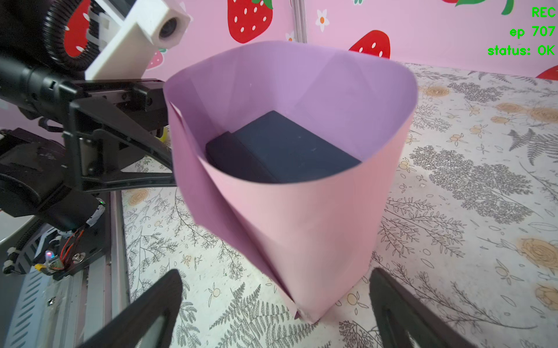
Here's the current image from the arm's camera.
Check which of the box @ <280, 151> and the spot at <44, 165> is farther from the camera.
spot at <44, 165>
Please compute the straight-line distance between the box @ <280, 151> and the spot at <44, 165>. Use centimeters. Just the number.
33.5
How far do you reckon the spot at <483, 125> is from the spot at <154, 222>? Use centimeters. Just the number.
53.7
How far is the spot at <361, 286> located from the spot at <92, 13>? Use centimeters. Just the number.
32.1
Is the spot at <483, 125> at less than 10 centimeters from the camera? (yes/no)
no
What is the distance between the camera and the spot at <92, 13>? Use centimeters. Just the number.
15.2
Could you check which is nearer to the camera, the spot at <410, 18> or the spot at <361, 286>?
spot at <361, 286>
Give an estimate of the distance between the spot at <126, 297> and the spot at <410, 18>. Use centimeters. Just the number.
76.0
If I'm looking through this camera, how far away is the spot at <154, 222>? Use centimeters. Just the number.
31.4
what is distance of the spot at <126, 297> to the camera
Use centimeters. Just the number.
23.7
